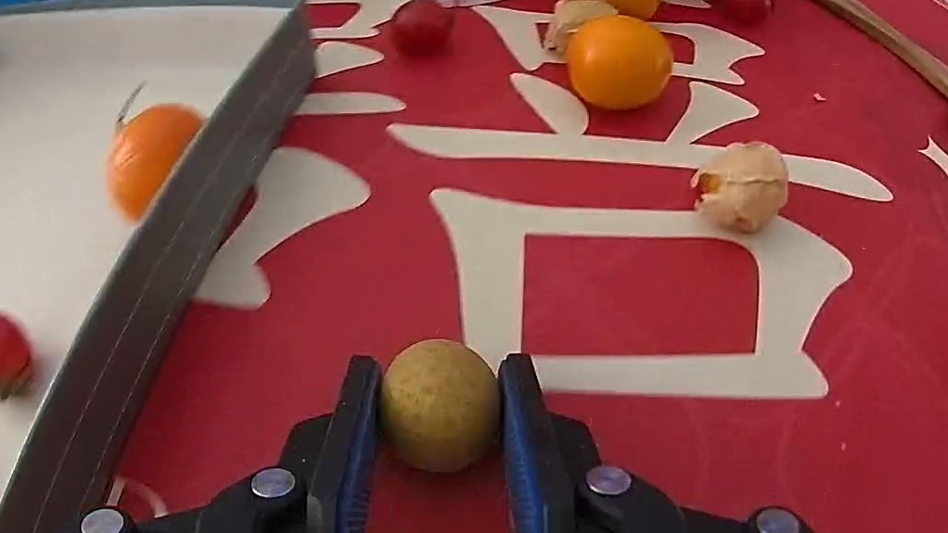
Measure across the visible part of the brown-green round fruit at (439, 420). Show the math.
Real size ≈ 2.8 cm
Endpoints: (439, 338), (439, 473)
Size in the image = 473 - 338 = 135 px
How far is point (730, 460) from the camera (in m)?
0.115
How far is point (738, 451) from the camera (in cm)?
11.5
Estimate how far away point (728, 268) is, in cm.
14.9
